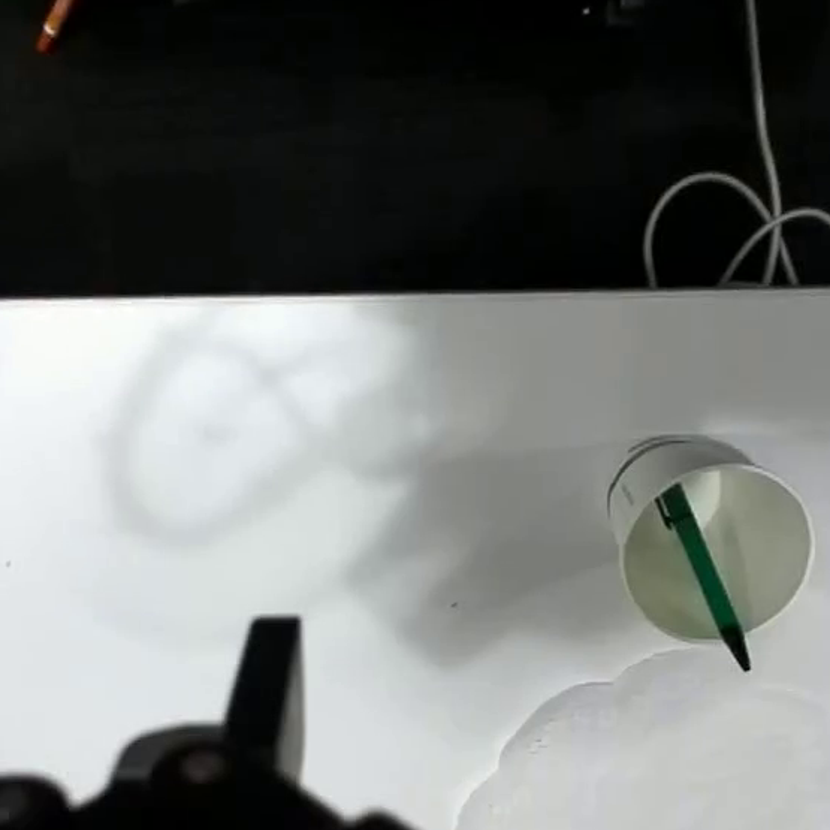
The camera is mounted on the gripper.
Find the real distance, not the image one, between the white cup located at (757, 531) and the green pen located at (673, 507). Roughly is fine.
Roughly 42 millimeters.
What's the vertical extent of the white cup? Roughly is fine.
Roughly 102 millimeters.
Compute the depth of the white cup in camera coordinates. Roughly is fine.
Roughly 543 millimeters.
